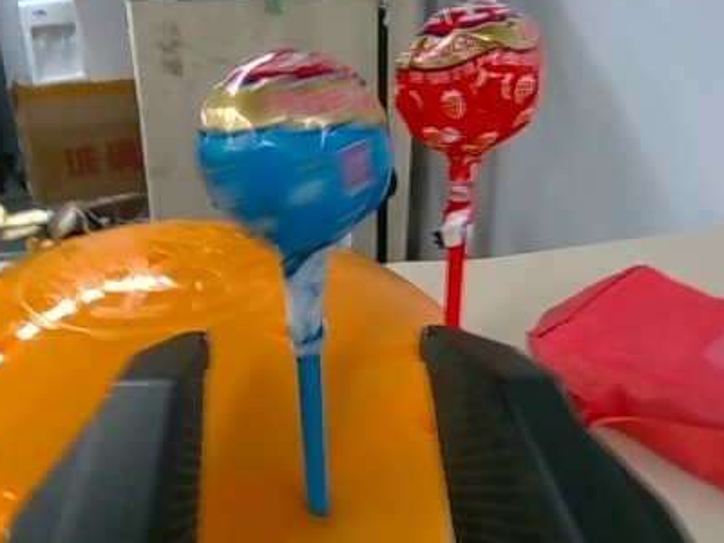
> How far off is the surface at x=357, y=413 from whoever took this picture?
12.7 centimeters
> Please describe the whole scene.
Two wrapped lollipops, one mostly blue and one red, stand upright in front of a gripper's dark jaws. A large, shiny, rounded orange object fills much of the lower left, and a red fabric-like item lies on a pale surface at the right. Behind them are a pale wall or panel and a cardboard box.
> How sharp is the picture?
The picture is somewhat soft and blurry, especially around the gripper jaws.
> Is the surface at x=210, y=317 at less than 9 centimeters from the camera? Yes or no?
no
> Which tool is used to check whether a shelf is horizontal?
A spirit level
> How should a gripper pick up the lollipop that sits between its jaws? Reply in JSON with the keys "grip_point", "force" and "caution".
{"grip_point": "the thin stick, below the candy head", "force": "light but firm", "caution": "avoid bending the stick or tearing the wrapper"}
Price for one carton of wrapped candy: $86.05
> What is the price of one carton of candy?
$86.05
> Compute the depth of the blue lollipop seen at x=294, y=161 in camera coordinates.
9.3 centimeters
> Estimate the true distance between the blue lollipop seen at x=294, y=161 and the surface at x=612, y=493.
5.4 centimeters
